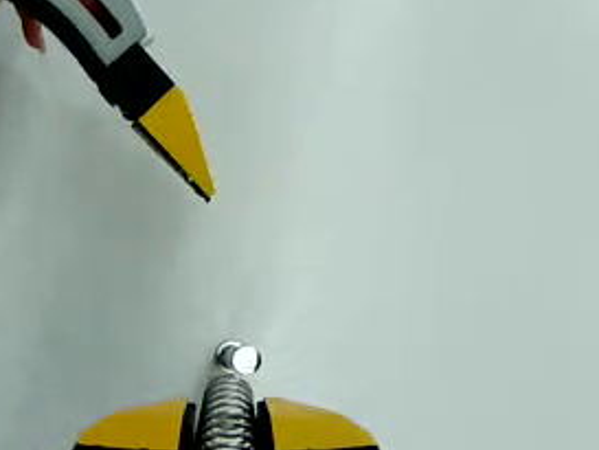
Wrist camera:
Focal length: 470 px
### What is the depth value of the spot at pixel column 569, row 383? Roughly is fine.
approx. 28 centimeters

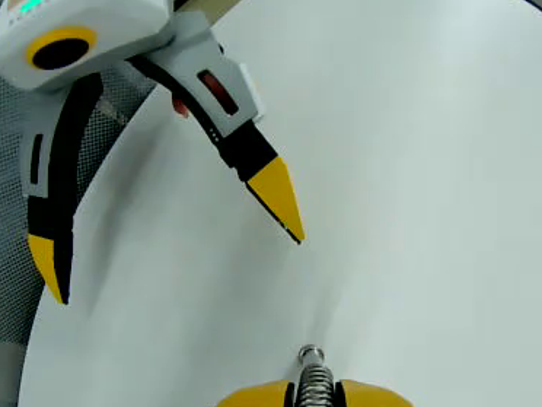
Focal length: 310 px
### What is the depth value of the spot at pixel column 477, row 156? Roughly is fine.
approx. 23 centimeters

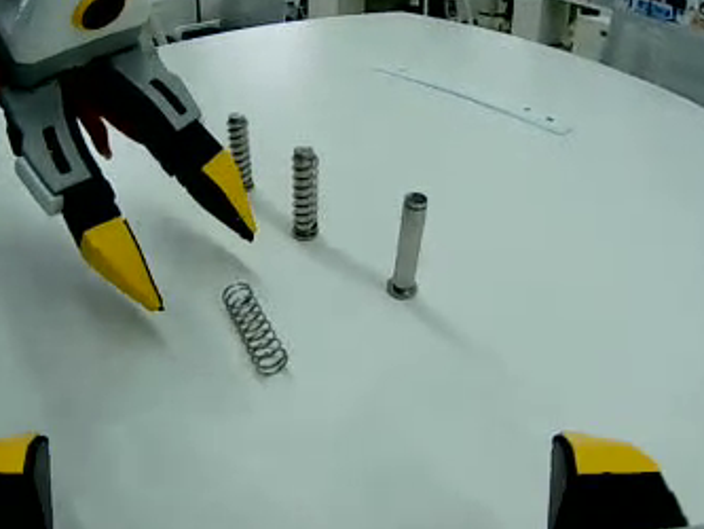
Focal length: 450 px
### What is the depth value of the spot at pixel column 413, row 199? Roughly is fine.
approx. 22 centimeters

